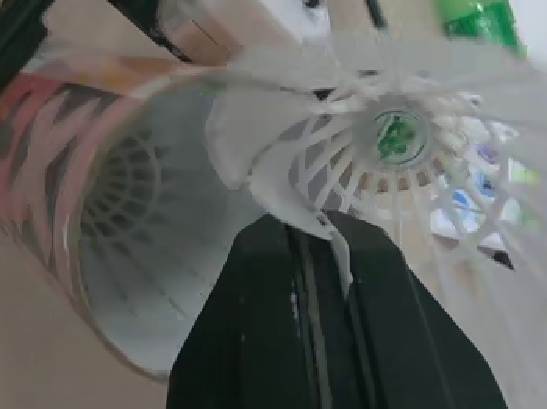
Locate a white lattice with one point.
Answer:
(127,186)

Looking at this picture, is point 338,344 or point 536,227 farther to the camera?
point 536,227

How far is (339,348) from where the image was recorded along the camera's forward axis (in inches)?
2.55

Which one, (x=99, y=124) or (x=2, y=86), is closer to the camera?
(x=99, y=124)

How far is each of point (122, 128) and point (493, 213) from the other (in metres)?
0.08

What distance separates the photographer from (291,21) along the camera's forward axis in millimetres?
150

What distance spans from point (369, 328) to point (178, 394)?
2.1 centimetres

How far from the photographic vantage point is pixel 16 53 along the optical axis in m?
0.19

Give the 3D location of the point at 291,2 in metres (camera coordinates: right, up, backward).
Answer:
(0.004, 0.051, -0.154)

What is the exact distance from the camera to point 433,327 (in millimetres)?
69

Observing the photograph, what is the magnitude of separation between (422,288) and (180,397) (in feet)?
0.10

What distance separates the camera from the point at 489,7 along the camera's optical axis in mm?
569

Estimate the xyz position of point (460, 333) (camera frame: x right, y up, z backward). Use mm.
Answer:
(21, -14, -70)

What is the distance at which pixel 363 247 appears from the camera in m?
0.08

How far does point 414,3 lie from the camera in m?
0.55

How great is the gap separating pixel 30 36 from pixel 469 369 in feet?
0.57

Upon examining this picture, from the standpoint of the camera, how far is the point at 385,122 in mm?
156
